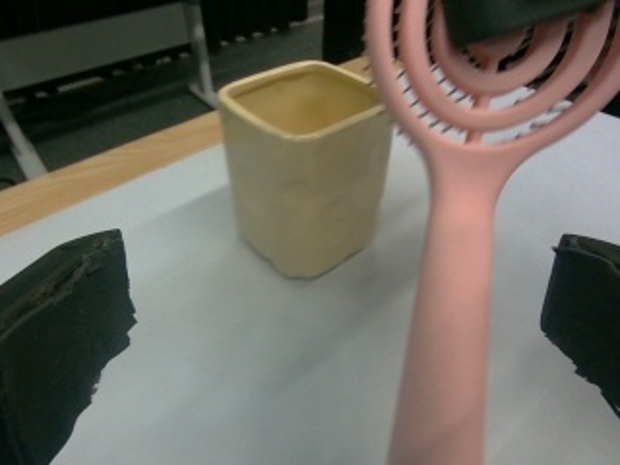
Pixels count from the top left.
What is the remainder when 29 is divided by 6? Five
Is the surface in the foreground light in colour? Yes, it is.
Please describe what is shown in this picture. The picture shows a pink hairbrush in front of a pale yellow, square-shaped cup on a white surface, with dark gripper parts visible at the edges.
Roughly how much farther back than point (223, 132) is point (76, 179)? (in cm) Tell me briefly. About 15.0 cm.
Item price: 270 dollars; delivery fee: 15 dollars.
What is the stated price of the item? 270 dollars
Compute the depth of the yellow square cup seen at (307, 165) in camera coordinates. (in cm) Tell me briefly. Maybe 21.2 cm.
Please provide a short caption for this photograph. A pink hairbrush and a yellow square cup on a white tabletop.
